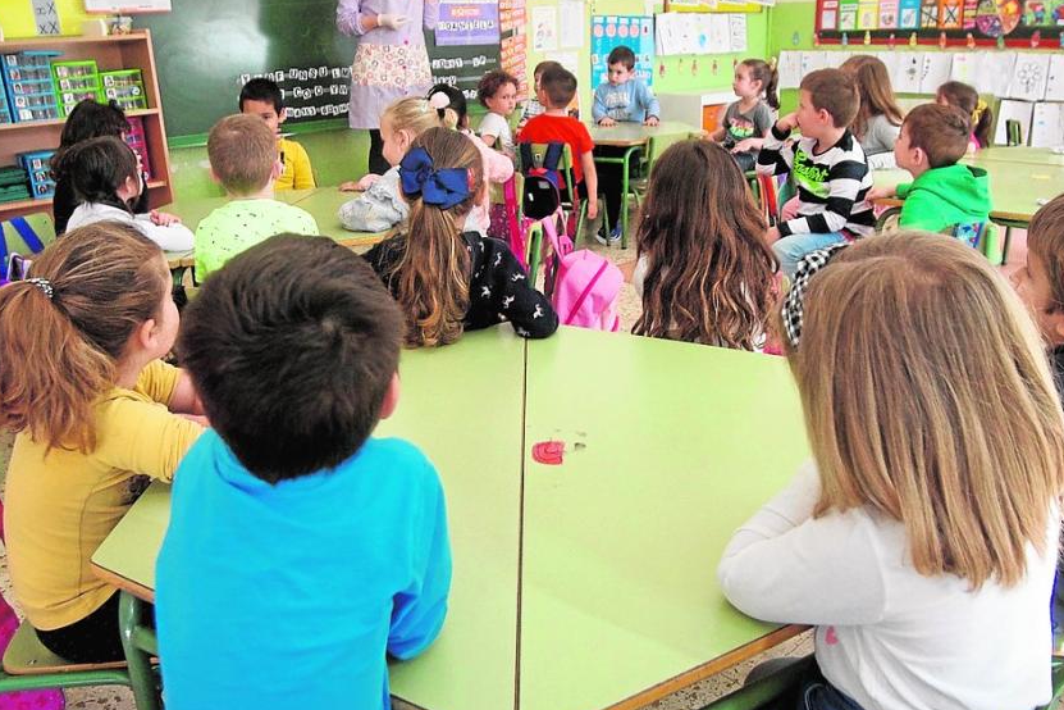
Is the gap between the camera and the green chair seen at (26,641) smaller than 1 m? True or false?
false
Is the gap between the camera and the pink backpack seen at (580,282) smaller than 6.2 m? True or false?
true
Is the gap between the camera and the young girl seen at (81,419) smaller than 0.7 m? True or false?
false
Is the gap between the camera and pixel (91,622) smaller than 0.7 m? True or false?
false
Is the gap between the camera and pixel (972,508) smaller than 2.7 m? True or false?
true
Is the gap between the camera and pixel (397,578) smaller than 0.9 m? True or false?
false
